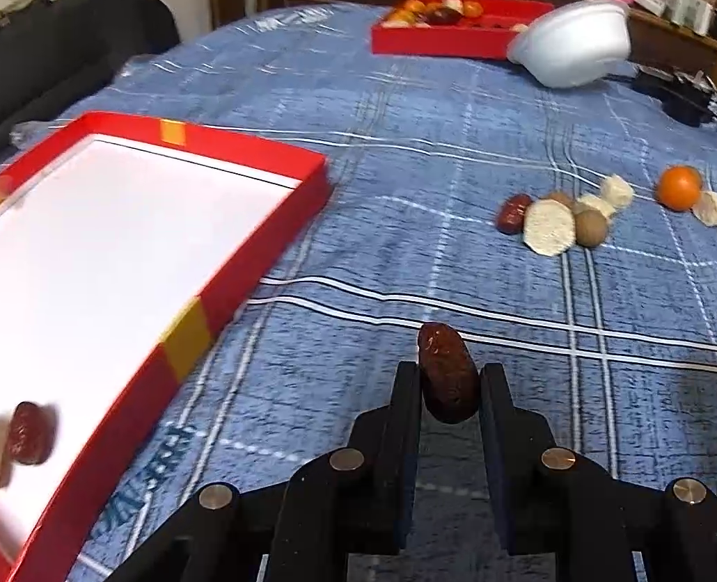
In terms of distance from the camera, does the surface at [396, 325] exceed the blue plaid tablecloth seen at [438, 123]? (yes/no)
no

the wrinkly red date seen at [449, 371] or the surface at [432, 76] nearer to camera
The wrinkly red date seen at [449, 371] is nearer.

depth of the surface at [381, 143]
That's 29.5 cm.

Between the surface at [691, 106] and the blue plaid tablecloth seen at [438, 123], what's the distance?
Estimated: 32.6 cm.

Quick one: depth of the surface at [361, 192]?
I'd estimate 25.5 cm.

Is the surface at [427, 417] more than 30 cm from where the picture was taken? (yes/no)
no

